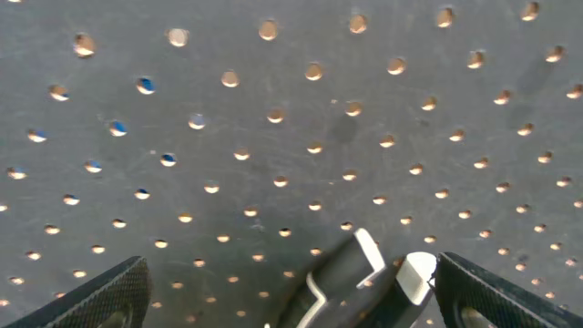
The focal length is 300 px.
Which direction, left or right, aligns the end effector with the perforated pegboard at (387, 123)? Return JSON.
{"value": "right"}
If we only count the gripper's forward direction, how far is the perforated pegboard from the fingertips (cm)? Return JSON.
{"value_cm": 3.2}
